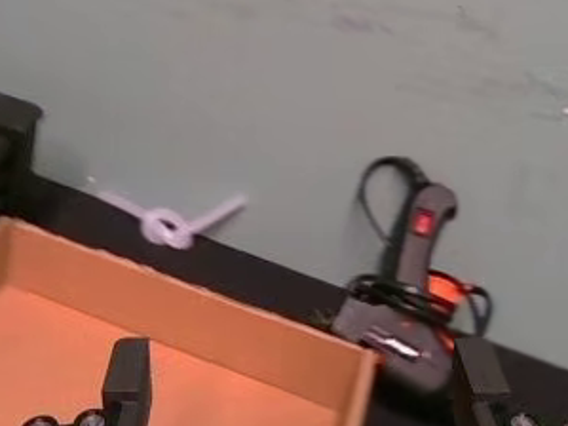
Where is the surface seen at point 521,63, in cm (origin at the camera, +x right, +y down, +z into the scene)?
(12.0, -7.6, 37.3)

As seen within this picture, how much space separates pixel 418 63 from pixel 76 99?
219 mm

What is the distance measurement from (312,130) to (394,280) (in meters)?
0.098

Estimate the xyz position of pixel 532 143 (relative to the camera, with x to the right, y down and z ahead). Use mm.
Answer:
(130, -37, 390)

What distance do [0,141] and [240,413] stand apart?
0.177m

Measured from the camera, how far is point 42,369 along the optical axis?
361 mm

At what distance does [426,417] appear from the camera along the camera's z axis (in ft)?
1.275

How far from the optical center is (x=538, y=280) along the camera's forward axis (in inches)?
16.70

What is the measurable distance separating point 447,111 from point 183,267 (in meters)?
0.181

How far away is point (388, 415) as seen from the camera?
386 millimetres

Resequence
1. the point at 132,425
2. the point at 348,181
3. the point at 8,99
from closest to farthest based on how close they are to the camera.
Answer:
the point at 132,425 < the point at 8,99 < the point at 348,181

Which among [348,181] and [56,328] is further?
[348,181]

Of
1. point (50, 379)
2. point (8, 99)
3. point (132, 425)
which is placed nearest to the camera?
point (132, 425)

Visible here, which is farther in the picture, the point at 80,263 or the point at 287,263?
the point at 287,263

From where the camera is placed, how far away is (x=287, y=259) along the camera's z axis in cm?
47.4

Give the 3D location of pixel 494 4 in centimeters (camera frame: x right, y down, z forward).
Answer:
(10.5, -10.4, 36.5)

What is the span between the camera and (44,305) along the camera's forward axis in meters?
0.399

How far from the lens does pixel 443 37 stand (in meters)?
0.380

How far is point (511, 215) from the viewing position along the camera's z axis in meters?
0.411

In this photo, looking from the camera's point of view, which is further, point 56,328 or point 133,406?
point 56,328

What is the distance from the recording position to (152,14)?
42.8 centimetres

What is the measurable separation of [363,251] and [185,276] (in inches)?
4.22

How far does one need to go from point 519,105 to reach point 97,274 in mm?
233
